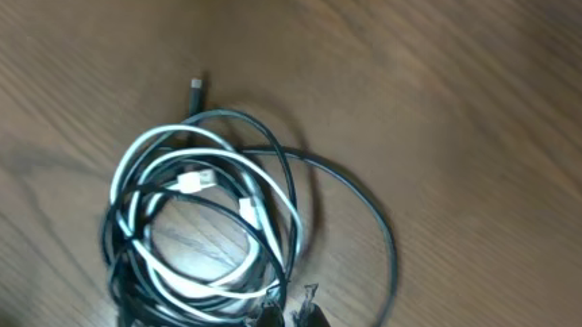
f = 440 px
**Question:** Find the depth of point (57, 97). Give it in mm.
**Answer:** 334 mm

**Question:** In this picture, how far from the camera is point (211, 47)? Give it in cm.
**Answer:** 32.9 cm

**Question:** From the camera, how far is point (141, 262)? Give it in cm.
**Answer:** 31.8 cm

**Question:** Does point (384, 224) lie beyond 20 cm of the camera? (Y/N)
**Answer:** Y

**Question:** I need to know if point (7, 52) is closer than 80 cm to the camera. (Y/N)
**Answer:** Y

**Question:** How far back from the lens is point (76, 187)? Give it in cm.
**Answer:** 32.8 cm

